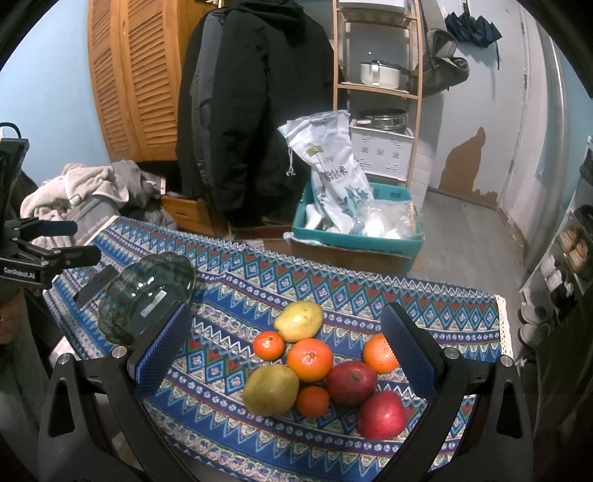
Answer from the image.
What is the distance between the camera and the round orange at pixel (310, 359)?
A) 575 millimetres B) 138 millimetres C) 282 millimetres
C
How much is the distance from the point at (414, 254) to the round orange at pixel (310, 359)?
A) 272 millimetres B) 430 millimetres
B
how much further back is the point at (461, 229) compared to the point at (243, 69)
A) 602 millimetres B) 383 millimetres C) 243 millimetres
A
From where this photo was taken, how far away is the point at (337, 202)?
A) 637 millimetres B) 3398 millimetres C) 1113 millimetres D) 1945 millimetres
A
